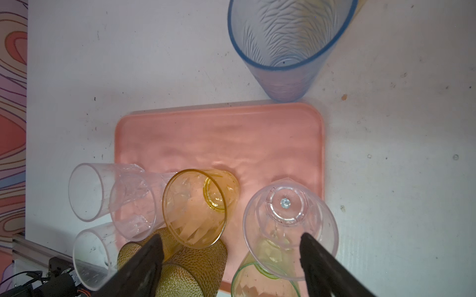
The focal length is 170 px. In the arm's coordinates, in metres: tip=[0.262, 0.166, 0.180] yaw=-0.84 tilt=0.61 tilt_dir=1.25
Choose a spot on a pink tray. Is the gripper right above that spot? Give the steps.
Pink tray: pixel (263, 142)
Spot straight below the gripper: (267, 190)
Gap right in the picture ≈ -0.004 m
Gap up in the picture ≈ 0.068 m
Picture right, in the arm's axes = (cos(yaw), sin(yaw)) = (cos(-0.84), sin(-0.84)) = (0.667, -0.745)
Picture up, in the arm's axes = (-sin(yaw), cos(yaw)) = (0.745, 0.667)
Move = gap right × picture right + gap up × picture up = -0.004 × (0.667, -0.745) + 0.068 × (0.745, 0.667) = (0.048, 0.048) m
Goal = tip + move = (0.262, 0.166) + (0.048, 0.048) = (0.310, 0.214) m
Length of the move = √(0.048² + 0.048²) = 0.068 m
Lined up (within 0.02 m)? 0.068 ≥ 0.02, so no
